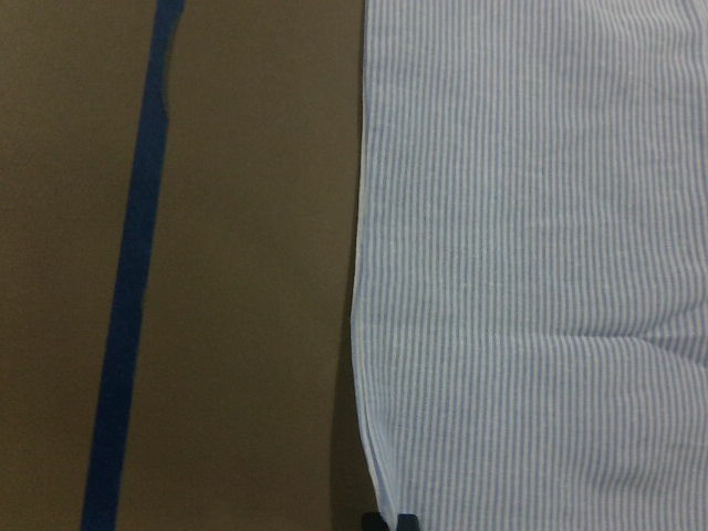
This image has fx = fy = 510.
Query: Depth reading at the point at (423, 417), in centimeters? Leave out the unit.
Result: 16.9
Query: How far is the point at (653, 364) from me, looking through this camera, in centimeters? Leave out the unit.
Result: 17.8
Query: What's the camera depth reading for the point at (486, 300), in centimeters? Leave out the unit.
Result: 17.8
